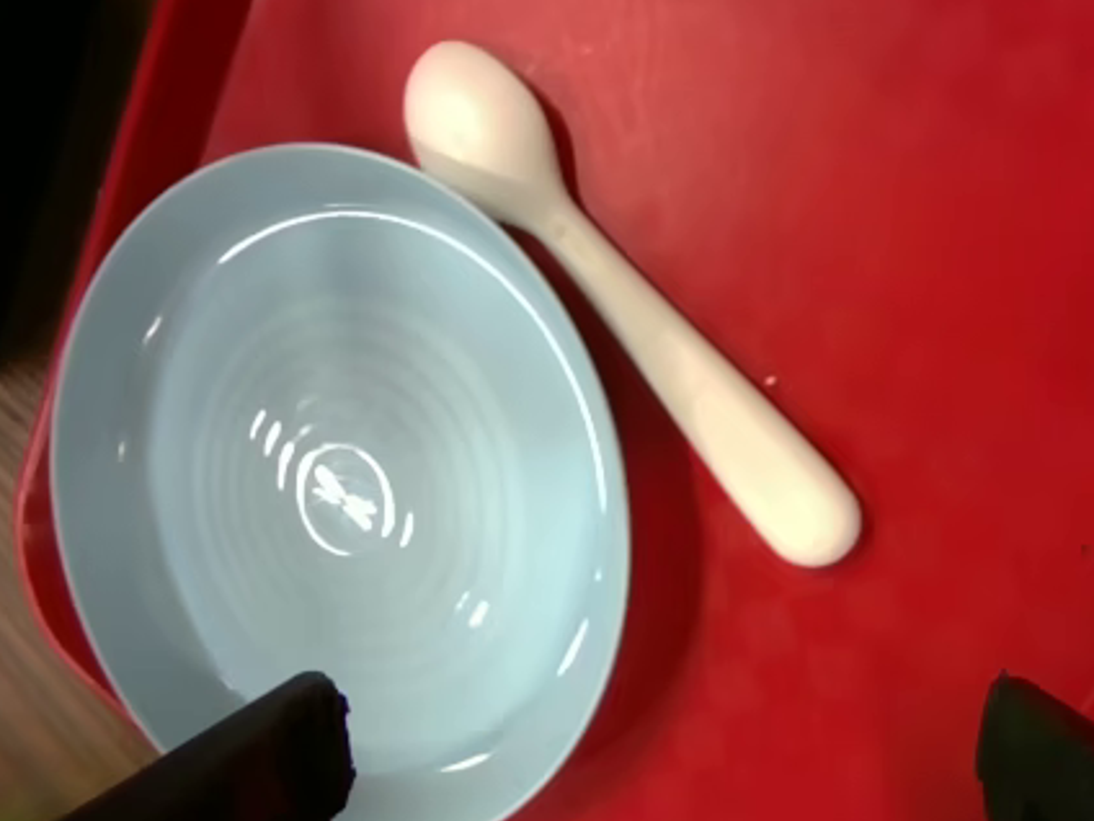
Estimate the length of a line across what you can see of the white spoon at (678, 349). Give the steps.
Actual size ~ 15.7 cm
Opposite edges: (415, 63), (853, 540)
Size in pixels = sqrt((853 - 415)**2 + (540 - 63)**2) = 648 px
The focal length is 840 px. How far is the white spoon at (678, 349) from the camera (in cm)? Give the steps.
Distance from the camera = focal length * actual size / size in pixels = 840 * 15.7 / 648 = 20.4 cm
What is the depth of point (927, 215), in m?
0.18
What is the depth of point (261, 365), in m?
0.24
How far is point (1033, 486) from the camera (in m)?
0.17
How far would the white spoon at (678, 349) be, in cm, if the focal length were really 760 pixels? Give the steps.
Distance from the camera = focal length * actual size / size in pixels = 760 * 15.7 / 648 = 18.4 cm
